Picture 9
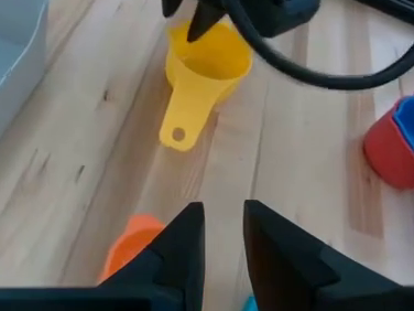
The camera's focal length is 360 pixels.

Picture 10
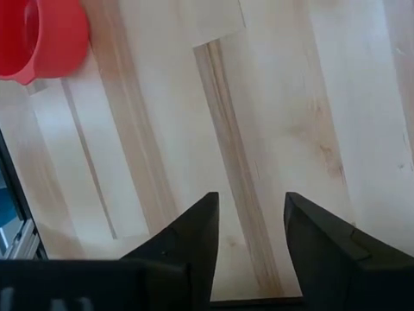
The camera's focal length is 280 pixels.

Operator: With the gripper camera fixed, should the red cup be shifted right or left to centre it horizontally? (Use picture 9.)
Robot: left
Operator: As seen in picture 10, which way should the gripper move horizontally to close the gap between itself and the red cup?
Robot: left
